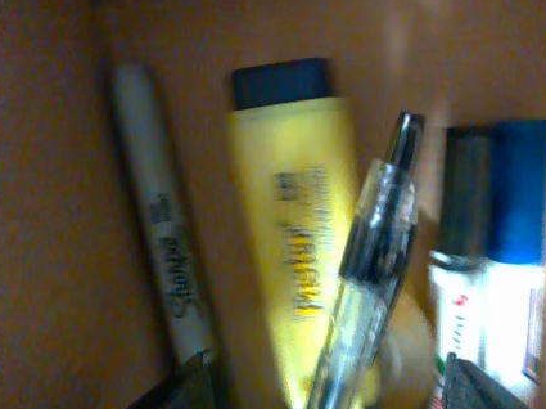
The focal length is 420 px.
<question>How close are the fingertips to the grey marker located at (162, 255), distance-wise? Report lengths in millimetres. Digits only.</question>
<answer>58</answer>
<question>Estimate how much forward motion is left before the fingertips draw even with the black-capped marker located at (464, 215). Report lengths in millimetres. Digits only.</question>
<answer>30</answer>
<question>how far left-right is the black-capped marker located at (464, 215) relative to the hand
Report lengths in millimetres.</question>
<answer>right: 35</answer>
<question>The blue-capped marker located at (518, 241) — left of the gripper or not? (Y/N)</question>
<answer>N</answer>
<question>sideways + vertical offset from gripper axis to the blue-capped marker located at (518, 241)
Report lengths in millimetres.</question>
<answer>right: 49; up: 22</answer>
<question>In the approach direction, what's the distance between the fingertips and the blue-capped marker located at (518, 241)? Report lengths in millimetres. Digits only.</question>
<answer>27</answer>
